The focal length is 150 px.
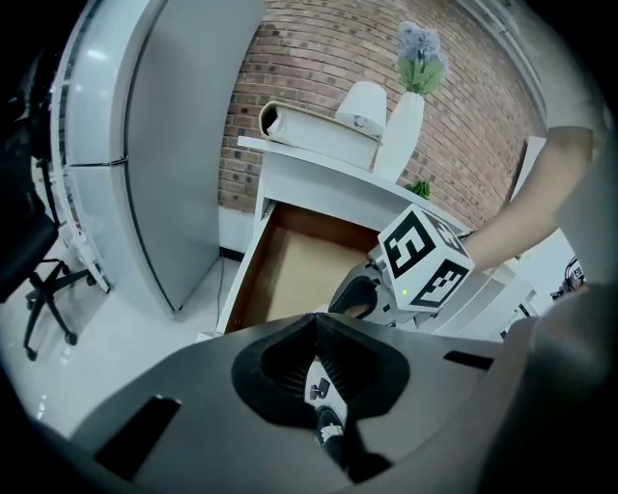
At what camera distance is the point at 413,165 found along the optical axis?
66.3 cm

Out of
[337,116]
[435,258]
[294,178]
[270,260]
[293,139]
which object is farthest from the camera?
[337,116]

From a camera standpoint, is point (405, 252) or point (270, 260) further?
point (270, 260)

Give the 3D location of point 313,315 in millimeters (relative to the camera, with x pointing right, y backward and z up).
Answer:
(2, -103, -54)

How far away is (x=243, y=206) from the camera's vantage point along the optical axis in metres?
0.806

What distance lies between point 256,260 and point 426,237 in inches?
10.43

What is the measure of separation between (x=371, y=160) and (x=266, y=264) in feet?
0.969

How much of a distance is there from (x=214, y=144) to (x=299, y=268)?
68.8cm

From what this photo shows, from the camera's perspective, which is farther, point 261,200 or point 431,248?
point 261,200

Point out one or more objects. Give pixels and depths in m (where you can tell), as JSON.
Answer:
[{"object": "paper roll", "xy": [310, 121], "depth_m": 0.144}, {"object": "white vase", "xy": [405, 124], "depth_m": 0.215}, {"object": "grey cabinet", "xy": [165, 145]}]

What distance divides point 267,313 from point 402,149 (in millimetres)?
440

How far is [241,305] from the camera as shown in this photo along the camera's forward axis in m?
0.231

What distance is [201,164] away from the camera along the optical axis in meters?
0.487

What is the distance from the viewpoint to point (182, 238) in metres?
0.499

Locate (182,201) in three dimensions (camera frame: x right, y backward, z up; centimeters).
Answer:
(-50.3, -45.1, 17.0)

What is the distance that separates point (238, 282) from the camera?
20.4cm

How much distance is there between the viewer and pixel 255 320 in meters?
0.263

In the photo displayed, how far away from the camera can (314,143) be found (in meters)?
0.160
